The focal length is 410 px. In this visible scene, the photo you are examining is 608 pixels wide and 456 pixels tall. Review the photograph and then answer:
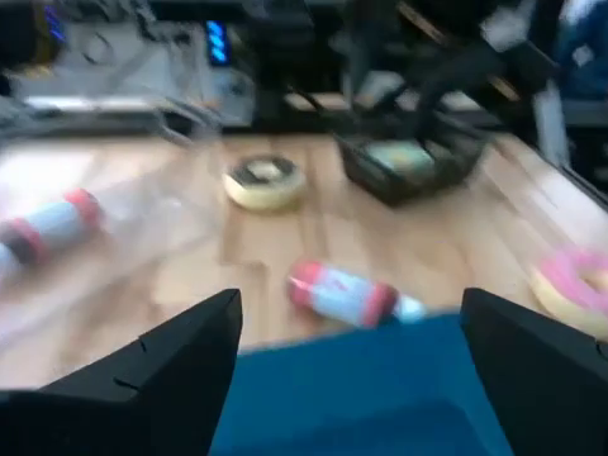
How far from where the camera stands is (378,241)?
385 mm

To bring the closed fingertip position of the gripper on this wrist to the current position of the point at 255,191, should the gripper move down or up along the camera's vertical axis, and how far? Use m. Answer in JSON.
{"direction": "up", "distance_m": 0.056}

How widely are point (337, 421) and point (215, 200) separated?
277 millimetres

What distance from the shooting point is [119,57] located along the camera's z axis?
4.234 m

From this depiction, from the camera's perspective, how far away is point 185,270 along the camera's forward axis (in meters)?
0.349

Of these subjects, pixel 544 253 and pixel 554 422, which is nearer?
pixel 554 422

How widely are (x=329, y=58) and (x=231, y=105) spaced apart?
0.314 metres

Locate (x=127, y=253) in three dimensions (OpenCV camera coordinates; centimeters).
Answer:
(-15.6, 2.3, 36.7)

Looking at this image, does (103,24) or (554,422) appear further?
(103,24)

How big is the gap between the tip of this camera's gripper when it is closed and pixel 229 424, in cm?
14.9

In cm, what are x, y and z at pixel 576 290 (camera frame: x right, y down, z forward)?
(19.8, 4.5, 28.8)

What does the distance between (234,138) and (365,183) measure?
0.227 meters

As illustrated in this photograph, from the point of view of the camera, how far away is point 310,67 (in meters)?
0.850

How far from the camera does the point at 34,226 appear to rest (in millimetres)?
338

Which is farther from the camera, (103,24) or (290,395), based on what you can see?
(103,24)

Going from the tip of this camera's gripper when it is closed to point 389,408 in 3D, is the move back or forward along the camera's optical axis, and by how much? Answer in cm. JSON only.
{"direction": "forward", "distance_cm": 13.1}

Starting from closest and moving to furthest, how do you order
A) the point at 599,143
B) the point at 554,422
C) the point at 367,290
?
the point at 554,422, the point at 367,290, the point at 599,143

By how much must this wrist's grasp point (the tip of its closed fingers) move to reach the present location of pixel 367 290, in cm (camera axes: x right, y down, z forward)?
(3.1, 2.3, 17.4)

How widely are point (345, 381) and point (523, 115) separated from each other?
51.9 cm

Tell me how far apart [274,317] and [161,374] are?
0.246 m

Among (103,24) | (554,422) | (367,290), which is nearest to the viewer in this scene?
(554,422)

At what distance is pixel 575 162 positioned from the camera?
0.621m

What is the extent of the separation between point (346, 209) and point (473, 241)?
12.9 centimetres

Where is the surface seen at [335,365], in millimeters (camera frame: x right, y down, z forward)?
(17, 75, 223)

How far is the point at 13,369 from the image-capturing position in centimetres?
26.9

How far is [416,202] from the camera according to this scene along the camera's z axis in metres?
0.445

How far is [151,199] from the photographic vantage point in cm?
44.4
